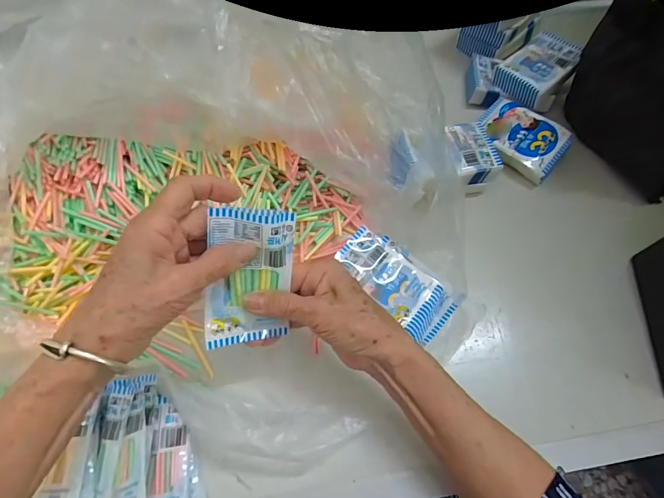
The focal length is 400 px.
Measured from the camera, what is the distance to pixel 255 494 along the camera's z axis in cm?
33.6

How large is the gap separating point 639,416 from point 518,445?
0.17m

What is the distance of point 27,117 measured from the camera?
14.97 inches

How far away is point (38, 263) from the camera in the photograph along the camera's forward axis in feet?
1.33

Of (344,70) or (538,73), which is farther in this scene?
(538,73)

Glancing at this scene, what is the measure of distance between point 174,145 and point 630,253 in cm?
52.6

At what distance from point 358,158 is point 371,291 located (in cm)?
13.1

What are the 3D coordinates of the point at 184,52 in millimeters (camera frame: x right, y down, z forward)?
(-126, -169, 351)

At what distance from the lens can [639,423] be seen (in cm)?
36.1

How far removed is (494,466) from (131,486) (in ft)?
0.87

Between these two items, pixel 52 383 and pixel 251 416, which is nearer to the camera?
pixel 52 383

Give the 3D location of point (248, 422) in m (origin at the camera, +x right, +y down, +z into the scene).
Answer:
(-0.071, 0.148, 0.344)

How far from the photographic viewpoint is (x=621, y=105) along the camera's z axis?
407 mm

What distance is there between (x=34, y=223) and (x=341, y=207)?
31.1 cm

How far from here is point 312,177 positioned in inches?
17.60

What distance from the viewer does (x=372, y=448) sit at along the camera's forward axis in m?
0.35

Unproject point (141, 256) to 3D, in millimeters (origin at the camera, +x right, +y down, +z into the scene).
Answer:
(-113, 4, 244)

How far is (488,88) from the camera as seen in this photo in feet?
1.66

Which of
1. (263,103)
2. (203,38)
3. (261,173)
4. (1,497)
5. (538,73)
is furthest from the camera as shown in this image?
(538,73)

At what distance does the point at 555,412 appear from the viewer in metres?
0.37

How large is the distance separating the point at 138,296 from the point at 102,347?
32 millimetres

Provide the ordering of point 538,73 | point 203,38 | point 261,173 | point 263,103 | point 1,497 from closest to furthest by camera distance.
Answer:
point 1,497, point 203,38, point 263,103, point 261,173, point 538,73

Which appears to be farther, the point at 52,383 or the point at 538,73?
the point at 538,73
